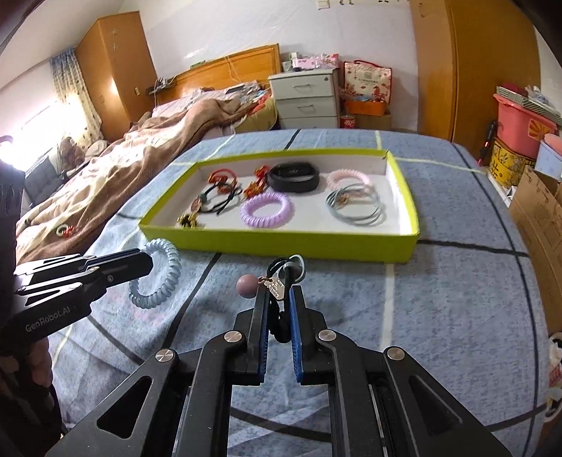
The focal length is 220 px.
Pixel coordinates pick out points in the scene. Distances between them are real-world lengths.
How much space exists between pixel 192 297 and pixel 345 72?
1.641 metres

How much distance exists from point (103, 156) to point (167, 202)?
1598 mm

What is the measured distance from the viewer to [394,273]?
0.157m

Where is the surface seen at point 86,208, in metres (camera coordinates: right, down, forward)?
(-0.608, -0.072, 0.496)

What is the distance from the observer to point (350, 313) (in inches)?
5.57

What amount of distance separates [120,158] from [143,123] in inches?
39.25

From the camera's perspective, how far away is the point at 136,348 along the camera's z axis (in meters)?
0.137

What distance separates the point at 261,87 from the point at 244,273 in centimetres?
171.3

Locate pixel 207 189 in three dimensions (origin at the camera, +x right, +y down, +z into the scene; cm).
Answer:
(-10.6, -5.7, 30.6)

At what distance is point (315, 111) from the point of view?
4.040 ft

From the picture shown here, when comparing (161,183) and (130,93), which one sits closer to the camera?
(161,183)

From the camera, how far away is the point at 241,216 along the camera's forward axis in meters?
0.231

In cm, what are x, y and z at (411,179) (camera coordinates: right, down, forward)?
(16.6, -6.3, 24.3)

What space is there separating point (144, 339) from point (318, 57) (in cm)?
173.2

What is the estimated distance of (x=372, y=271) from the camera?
16.3cm

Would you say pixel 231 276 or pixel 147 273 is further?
pixel 231 276

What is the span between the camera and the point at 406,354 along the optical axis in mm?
61

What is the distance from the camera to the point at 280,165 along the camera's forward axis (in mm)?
275

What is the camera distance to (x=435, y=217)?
18.8 cm

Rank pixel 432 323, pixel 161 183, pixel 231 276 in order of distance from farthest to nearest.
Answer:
pixel 161 183 > pixel 231 276 > pixel 432 323

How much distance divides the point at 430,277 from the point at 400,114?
1761 mm

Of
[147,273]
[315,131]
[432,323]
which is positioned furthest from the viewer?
[315,131]

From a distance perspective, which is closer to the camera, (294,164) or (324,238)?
(324,238)
